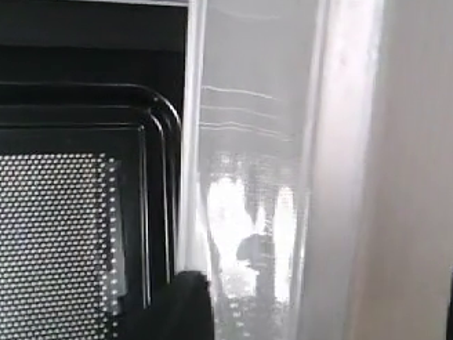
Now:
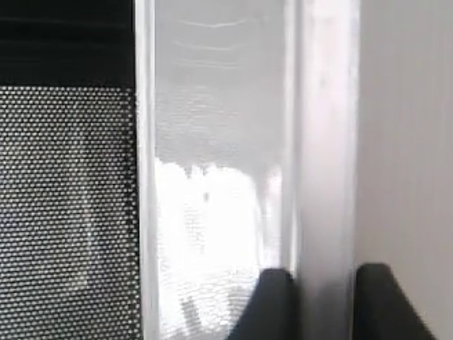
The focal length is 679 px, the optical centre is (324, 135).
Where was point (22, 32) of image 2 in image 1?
out of view
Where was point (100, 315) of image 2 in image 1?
out of view
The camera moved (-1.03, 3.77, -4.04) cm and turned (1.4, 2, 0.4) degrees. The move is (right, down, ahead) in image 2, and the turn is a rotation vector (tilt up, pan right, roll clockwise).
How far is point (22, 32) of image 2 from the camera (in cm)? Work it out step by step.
Match in image 1: out of view, so can't triangulate
Depth by eye ≈ 31.1 cm
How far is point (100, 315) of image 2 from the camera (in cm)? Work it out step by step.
Match in image 1: out of view, so can't triangulate
Depth by eye ≈ 30.4 cm
